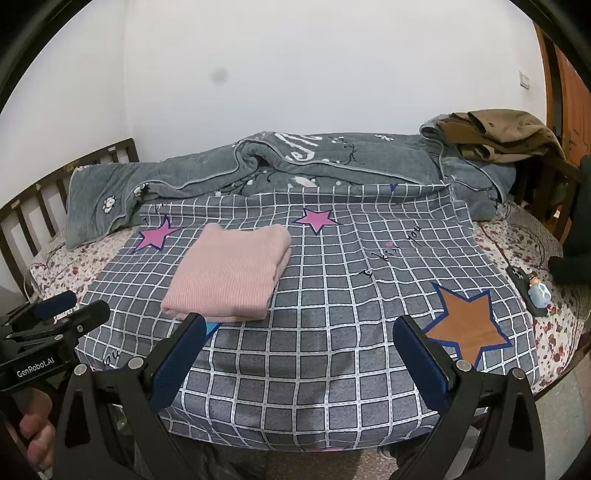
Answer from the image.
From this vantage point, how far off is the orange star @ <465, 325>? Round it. Depth: 11 inches.
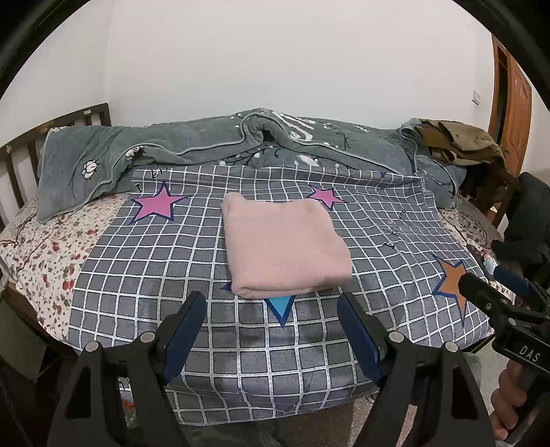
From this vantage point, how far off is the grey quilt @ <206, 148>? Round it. Depth: 23 inches.
